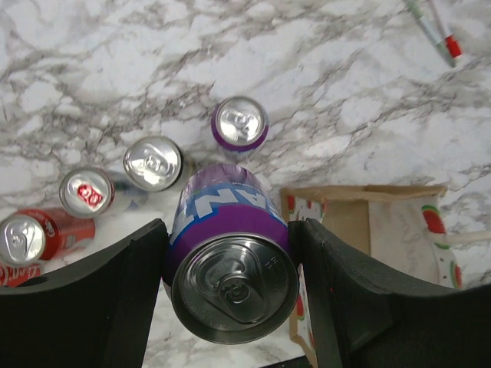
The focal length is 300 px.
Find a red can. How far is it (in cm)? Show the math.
Pixel: (34, 234)
Edge pixels: (46, 209), (48, 259)
Size in the image = sqrt((48 - 46)^2 + (259 - 209)^2) = 50 px
Real size: about 5.5 cm
Depth = focal length * real size / size in the image = 300 * 5.5 / 50 = 33.0 cm
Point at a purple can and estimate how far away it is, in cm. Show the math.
Pixel: (239, 119)
Edge pixels: (221, 102), (258, 147)
Size in the image = sqrt((258 - 221)^2 + (147 - 102)^2) = 58 px
Real size: about 6.2 cm
Depth = focal length * real size / size in the image = 300 * 6.2 / 58 = 32.1 cm
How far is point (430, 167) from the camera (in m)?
0.457
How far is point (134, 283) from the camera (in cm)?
10.1
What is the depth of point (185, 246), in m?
0.123
